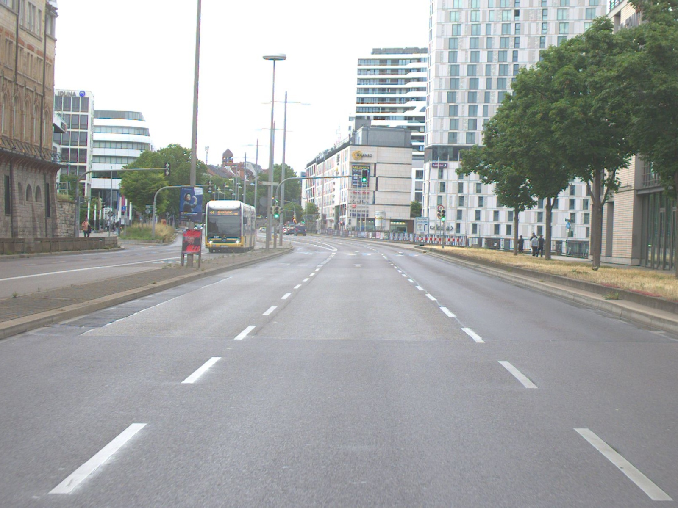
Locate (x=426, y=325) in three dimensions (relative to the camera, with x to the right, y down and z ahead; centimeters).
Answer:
(145, 117, 2389)

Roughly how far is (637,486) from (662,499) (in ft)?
1.04

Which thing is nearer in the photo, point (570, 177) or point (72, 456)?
point (72, 456)

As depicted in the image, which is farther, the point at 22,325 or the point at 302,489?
the point at 22,325

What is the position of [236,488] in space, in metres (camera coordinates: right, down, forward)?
(-0.61, 1.38, 8.59)

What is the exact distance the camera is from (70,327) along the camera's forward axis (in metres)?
22.0

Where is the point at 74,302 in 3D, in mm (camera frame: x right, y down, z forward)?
(-4715, 869, 25951)

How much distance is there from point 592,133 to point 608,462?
47237 millimetres

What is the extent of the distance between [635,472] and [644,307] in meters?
17.7

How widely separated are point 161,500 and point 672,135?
36021 mm

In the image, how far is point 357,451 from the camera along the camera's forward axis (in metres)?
10.1

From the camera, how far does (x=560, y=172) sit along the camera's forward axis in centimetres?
7214

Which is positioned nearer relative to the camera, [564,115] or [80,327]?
[80,327]

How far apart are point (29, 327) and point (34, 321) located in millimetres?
430

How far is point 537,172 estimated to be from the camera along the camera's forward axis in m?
75.8

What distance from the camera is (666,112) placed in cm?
4369

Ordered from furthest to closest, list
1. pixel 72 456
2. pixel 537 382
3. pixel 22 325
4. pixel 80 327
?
pixel 80 327
pixel 22 325
pixel 537 382
pixel 72 456

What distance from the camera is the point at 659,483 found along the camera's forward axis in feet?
29.1

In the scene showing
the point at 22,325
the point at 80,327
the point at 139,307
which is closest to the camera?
the point at 22,325

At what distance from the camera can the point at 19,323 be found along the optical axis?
68.0 feet

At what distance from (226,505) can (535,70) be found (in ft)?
170

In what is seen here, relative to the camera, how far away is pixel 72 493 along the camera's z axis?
8.34 metres

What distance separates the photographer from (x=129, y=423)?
1140 centimetres
